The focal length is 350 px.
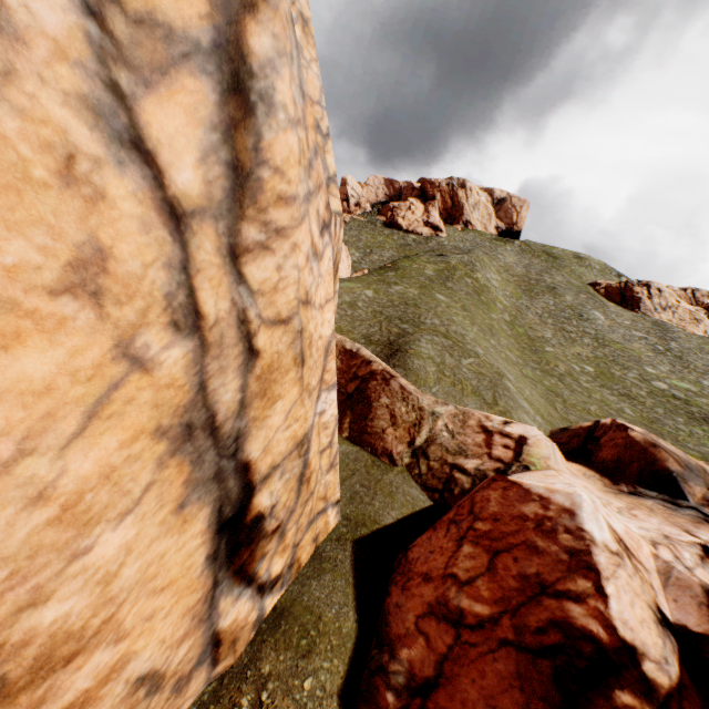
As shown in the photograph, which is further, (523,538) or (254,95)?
(523,538)

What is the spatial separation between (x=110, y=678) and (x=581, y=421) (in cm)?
2411

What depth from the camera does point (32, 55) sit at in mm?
2273

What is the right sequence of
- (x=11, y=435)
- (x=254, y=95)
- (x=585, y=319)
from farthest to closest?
(x=585, y=319)
(x=254, y=95)
(x=11, y=435)

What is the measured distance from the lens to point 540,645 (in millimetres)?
5996

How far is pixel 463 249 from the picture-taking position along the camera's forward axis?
63.9m

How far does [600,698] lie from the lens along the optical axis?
208 inches

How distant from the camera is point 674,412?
26000 mm

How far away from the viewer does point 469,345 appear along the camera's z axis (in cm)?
2203

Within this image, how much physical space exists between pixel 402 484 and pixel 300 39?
12.6 metres

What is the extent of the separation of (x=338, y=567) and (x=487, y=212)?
83832 mm

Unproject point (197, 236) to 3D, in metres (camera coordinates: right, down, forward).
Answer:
(-1.65, -1.24, 3.73)

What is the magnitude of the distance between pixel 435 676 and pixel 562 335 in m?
38.1

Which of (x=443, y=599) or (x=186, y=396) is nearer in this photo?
(x=186, y=396)

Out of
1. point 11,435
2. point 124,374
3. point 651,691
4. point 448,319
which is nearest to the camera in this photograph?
point 11,435

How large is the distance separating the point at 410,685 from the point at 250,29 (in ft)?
32.5

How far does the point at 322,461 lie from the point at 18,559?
6607 millimetres

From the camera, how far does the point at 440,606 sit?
7.26 m

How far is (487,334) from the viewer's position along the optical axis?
2828cm

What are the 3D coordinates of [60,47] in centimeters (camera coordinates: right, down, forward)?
(-201, -210, 242)

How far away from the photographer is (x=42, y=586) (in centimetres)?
305

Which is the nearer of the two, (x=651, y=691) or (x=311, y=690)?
(x=651, y=691)

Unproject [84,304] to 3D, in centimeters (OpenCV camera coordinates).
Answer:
(-205, -38, 270)
